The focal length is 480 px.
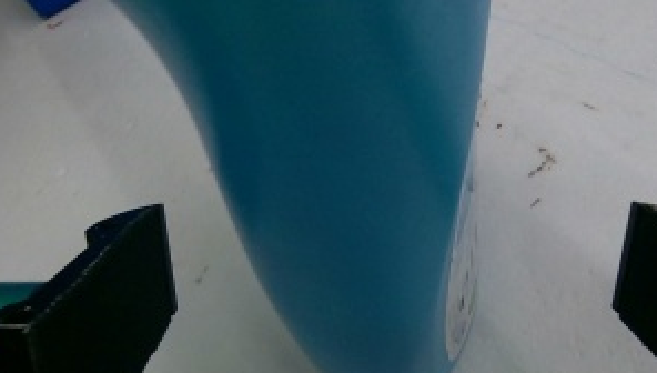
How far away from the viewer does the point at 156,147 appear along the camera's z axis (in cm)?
22.6

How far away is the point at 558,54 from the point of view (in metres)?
0.207

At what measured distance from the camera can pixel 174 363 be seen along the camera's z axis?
16.2 cm

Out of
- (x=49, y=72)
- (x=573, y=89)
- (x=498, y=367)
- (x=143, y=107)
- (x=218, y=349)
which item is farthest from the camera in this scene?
(x=49, y=72)

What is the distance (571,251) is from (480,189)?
37 mm

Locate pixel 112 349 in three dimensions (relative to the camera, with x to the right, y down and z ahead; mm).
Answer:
(-34, 26, 76)

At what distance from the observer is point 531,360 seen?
0.138 m

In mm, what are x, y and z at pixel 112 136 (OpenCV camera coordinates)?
(-105, -24, 237)

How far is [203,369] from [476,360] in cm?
8.7

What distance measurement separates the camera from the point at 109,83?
26.3 centimetres

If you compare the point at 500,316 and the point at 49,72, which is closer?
the point at 500,316

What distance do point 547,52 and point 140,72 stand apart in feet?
0.671

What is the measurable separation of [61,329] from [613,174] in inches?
6.80

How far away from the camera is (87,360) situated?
0.229 ft

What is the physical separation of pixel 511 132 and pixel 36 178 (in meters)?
0.215

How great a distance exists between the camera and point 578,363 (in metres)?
0.135

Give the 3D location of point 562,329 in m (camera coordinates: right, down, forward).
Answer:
(0.070, 0.043, 0.141)

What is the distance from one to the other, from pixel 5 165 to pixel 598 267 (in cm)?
26.5

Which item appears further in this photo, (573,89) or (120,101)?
(120,101)

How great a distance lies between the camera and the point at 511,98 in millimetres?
198

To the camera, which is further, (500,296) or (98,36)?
(98,36)

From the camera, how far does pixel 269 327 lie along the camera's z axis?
162mm

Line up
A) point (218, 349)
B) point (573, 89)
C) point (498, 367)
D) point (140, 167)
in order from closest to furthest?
point (498, 367)
point (218, 349)
point (573, 89)
point (140, 167)
